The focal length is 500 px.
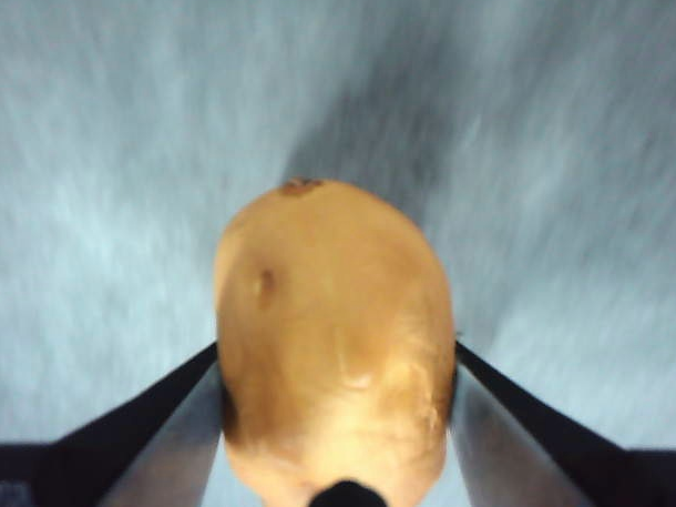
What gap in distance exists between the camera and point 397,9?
126 mm

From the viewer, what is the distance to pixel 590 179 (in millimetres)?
135

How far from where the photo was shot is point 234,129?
144 millimetres

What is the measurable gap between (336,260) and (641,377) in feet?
0.395

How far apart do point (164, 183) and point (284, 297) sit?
81mm

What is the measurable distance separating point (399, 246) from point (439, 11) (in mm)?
65

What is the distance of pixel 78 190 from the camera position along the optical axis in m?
0.160

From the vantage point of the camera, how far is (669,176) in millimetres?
132

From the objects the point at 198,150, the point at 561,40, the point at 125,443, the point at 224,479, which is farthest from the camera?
the point at 224,479

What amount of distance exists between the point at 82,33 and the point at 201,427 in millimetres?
112

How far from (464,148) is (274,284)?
0.072 m

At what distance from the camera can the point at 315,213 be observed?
0.100 m

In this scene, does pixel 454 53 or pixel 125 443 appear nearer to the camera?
pixel 125 443

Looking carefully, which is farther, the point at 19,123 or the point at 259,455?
the point at 19,123

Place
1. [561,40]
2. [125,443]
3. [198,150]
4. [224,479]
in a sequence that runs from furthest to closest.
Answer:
[224,479] → [198,150] → [561,40] → [125,443]

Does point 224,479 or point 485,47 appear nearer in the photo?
point 485,47

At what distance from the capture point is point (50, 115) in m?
0.151

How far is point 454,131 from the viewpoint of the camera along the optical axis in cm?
13.5

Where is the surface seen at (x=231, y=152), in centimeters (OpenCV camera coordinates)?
(-3.1, -3.0, 14.7)

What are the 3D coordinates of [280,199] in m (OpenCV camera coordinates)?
(-0.012, -0.011, 0.105)

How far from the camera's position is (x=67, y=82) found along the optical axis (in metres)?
0.146

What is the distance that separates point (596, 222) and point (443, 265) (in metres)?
0.044

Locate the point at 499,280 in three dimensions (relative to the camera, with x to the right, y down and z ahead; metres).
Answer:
(0.049, 0.008, 0.151)
